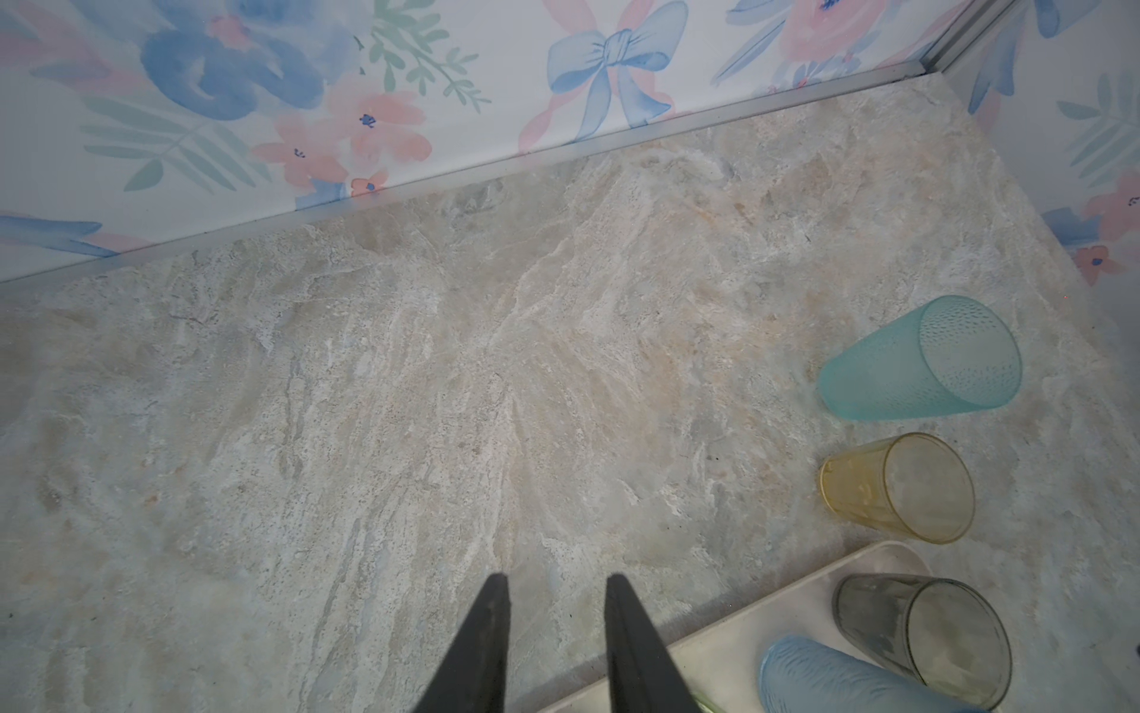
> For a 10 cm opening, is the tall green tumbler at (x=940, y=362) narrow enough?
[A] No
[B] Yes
B
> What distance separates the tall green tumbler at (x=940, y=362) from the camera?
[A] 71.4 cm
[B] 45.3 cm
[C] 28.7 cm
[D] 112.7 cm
C
